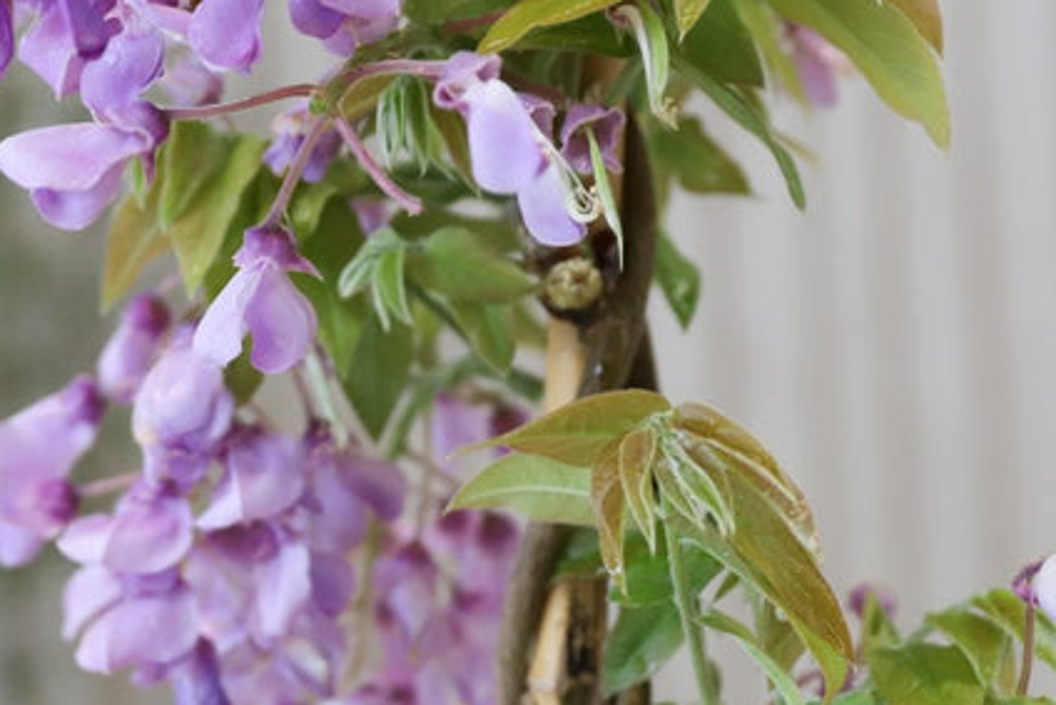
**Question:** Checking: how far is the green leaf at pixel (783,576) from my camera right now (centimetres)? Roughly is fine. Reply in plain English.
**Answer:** Around 38 cm.

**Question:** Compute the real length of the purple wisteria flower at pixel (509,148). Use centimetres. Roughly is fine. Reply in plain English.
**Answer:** Around 3 cm, longest side.

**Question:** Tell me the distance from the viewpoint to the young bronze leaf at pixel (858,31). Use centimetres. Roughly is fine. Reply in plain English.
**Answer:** The depth is 41 cm.

